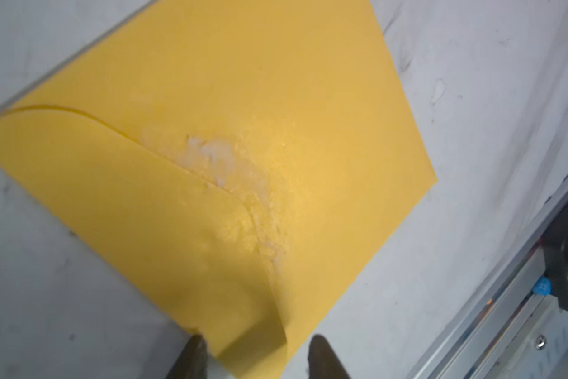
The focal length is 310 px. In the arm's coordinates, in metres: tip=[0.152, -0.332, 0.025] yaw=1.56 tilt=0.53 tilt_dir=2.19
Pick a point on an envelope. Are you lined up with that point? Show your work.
Envelope: pixel (256, 76)
Going straight down, the gripper lands at: (248, 333)
Offset right in the picture ≈ 0.002 m
Offset up in the picture ≈ 0.078 m
Picture right, in the arm's axes = (cos(yaw), sin(yaw)) = (cos(1.56), sin(1.56)) = (0.011, 1.000)
Picture up, in the arm's axes = (-sin(yaw), cos(yaw)) = (-1.000, 0.011)
Move = offset right · picture right + offset up · picture up = 0.002 · (0.011, 1.000) + 0.078 · (-1.000, 0.011) = (-0.078, 0.003) m
Goal = tip + move = (0.152, -0.332) + (-0.078, 0.003) = (0.074, -0.329) m
Length of the move = √((-0.078)² + 0.003²) = 0.078 m
Lined up (within 0.02 m)? 0.078 ≥ 0.02, so no
